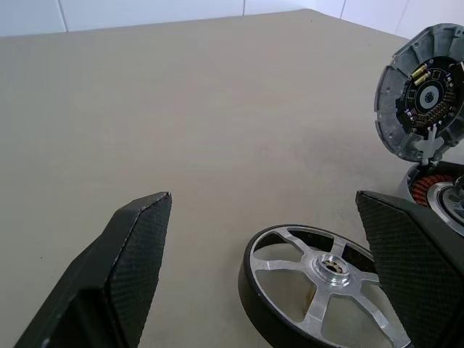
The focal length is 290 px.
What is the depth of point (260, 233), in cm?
14.4
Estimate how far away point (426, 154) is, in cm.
18.5
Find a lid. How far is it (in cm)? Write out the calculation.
Location: (419, 93)
Edge pixels: (419, 33), (419, 161)
Size in the image = 161 - 33 = 128 px
Actual size ≈ 8.0 cm
Distance = focal length · actual size / size in the image = 290 · 8.0 / 128 = 18.1 cm
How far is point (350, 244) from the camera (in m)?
0.153
